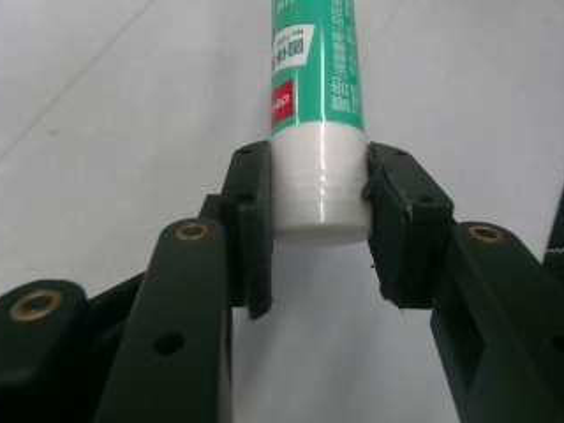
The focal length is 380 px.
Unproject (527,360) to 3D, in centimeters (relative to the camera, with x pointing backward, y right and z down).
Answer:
(-4.7, 3.1, 1.9)

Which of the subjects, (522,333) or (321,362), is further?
(321,362)

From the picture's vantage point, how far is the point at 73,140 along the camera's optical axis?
0.14 metres

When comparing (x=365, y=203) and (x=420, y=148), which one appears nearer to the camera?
(x=365, y=203)

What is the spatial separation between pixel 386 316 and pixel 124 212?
4.03 inches

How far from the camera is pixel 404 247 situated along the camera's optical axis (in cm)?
7.4

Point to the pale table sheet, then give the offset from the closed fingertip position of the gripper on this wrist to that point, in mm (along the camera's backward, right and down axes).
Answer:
[78,133], offset (-36, -83, -25)

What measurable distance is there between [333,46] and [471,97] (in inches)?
4.56

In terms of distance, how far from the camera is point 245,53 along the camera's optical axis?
0.538 ft

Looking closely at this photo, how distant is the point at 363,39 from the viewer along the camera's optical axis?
0.578 ft

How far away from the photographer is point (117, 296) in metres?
0.07

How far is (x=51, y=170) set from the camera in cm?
13.8

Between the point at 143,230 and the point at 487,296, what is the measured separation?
0.11m

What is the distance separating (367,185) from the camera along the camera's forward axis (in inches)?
3.34

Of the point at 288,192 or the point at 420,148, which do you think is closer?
the point at 288,192

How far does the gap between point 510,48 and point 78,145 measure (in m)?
0.20

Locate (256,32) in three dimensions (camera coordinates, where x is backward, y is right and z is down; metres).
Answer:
(-0.168, -0.011, -0.079)

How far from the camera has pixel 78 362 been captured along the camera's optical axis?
5.7 cm
